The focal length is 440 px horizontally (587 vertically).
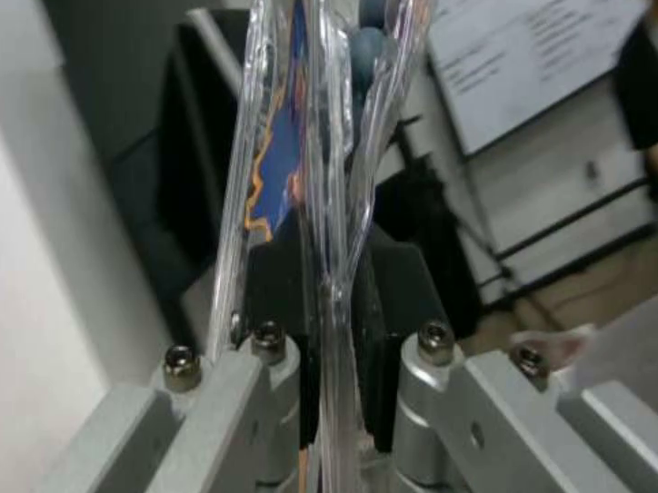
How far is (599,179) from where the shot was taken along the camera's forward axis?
98.08 inches

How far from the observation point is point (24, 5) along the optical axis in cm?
80.8

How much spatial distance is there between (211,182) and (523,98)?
1.851m

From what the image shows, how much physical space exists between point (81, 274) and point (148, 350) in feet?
0.604

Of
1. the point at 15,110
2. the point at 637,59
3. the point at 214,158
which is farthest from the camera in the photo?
the point at 637,59

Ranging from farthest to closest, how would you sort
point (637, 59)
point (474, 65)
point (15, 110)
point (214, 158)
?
1. point (474, 65)
2. point (637, 59)
3. point (214, 158)
4. point (15, 110)

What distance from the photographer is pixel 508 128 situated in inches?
91.70

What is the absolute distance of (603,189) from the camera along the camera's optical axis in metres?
2.500

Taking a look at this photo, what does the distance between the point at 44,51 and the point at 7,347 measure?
446 mm

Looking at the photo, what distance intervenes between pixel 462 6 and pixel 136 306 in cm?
196.8

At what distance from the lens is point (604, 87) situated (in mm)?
2377

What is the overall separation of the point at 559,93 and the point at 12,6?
229.9cm

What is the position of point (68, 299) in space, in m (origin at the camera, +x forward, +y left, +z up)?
(0.740, 0.460, -0.071)

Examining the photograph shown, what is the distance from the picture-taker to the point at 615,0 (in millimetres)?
2130

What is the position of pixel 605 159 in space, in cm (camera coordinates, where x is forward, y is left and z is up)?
(246.5, -147.4, 35.4)

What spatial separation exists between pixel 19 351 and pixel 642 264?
265.2 cm

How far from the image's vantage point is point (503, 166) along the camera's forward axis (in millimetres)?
2532

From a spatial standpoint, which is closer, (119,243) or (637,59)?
(119,243)

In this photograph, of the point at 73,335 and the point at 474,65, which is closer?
the point at 73,335

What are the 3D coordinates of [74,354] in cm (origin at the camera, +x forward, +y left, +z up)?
(75.2, 45.4, -14.6)

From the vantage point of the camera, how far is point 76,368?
0.756 metres

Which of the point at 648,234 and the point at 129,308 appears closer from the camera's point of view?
the point at 129,308

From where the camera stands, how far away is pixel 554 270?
2614mm
